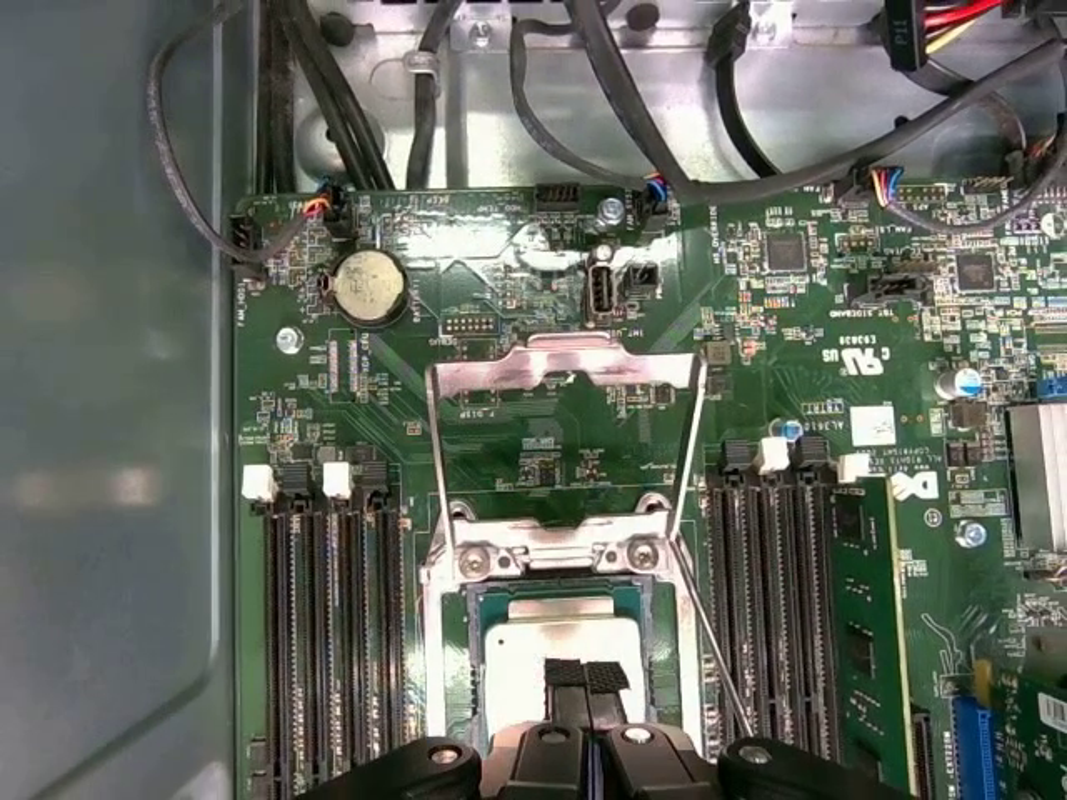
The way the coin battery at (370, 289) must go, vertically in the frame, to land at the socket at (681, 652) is down.
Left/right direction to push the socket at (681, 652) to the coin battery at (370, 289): left.
